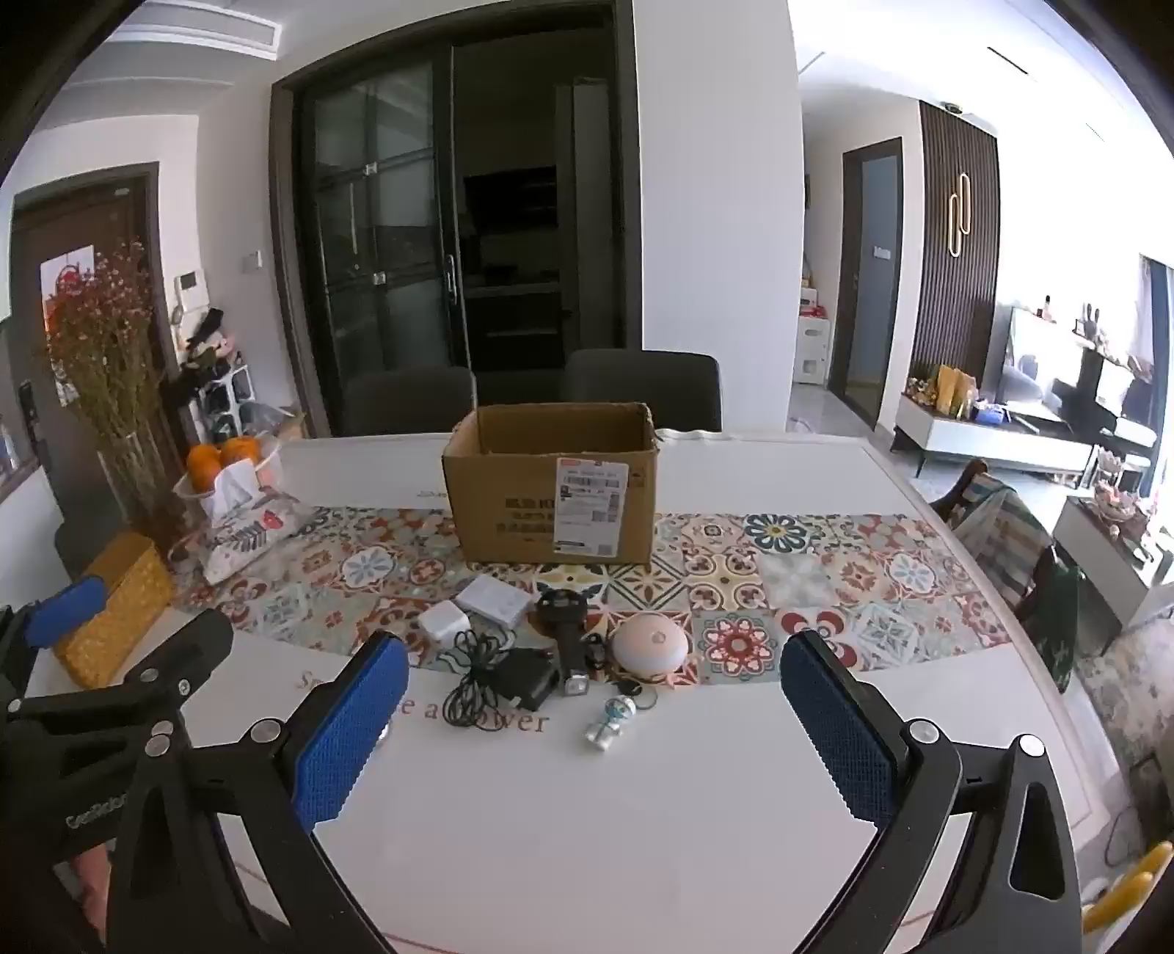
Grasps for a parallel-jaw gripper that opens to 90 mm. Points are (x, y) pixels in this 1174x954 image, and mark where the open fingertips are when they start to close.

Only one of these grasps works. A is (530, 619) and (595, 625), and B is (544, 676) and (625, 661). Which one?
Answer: A

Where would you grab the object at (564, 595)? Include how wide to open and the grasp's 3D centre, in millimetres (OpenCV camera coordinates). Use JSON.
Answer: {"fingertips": [[546, 649], [611, 632]], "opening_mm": 70, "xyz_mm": [-14, 137, 443]}

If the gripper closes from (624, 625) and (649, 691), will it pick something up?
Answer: Yes

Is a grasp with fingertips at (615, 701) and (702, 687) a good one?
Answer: No

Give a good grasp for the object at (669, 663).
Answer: [[602, 649], [693, 656]]

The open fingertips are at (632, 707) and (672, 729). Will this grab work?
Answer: No

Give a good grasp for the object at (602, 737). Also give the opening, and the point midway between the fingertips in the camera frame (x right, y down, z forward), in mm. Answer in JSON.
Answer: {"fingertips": [[591, 713], [633, 740]], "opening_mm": 46, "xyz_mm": [16, 191, 357]}

